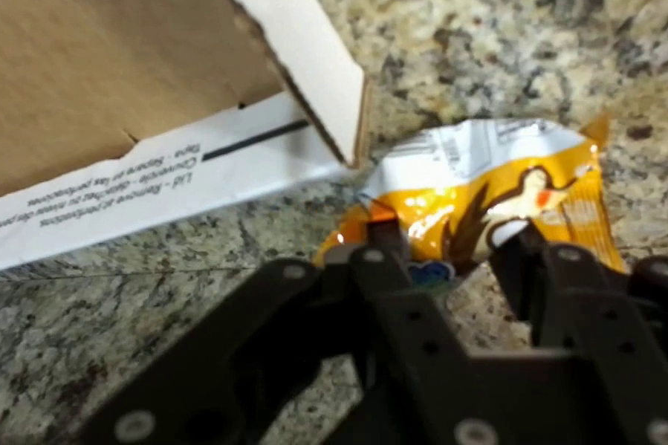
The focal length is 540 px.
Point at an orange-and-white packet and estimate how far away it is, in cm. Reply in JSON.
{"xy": [471, 196], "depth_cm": 14.5}
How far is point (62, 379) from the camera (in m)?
0.215
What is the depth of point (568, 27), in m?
0.135
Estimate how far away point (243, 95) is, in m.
0.162
